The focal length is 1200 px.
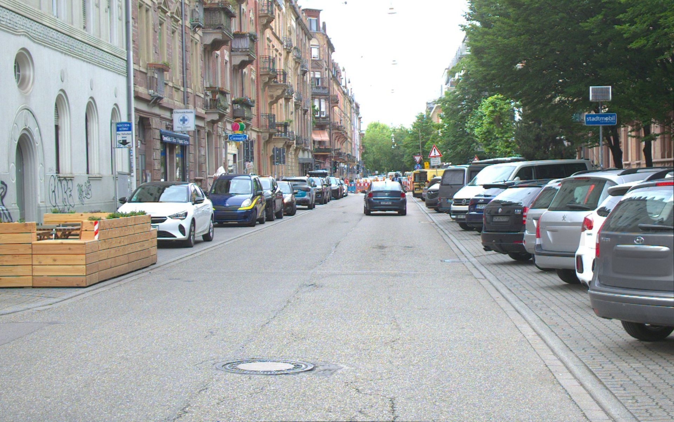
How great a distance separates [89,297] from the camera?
50.6 ft

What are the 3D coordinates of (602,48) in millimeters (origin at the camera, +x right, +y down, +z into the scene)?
(7770, -4573, 34956)

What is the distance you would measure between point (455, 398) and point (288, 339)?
9.64 ft

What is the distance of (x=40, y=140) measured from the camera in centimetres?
2782

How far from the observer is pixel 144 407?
8.06 m

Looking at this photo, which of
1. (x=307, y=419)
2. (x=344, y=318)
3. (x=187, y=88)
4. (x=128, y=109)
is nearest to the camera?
(x=307, y=419)

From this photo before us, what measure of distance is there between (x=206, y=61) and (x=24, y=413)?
43.3m

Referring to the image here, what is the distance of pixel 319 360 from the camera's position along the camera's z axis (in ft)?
32.9

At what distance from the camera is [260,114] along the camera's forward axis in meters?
64.1

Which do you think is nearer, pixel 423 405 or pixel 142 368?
pixel 423 405

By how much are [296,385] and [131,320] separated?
433 centimetres

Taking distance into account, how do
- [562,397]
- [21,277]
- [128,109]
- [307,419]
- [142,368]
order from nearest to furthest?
[307,419] < [562,397] < [142,368] < [21,277] < [128,109]

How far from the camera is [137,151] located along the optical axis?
37.5 m

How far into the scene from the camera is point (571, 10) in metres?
34.3

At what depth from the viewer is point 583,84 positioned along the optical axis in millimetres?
36816

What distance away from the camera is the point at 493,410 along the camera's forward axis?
8.22m

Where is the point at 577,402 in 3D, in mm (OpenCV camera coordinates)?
(1719, 1374, 8516)

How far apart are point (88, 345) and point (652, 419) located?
17.2 feet

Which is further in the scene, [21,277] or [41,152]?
[41,152]

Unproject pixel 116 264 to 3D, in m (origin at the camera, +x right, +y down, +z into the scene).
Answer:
(-3.20, 0.84, 17.62)

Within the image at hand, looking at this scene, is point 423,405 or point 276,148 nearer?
point 423,405

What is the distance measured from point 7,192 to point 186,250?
3.92 metres

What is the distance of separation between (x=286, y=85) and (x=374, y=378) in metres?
70.1
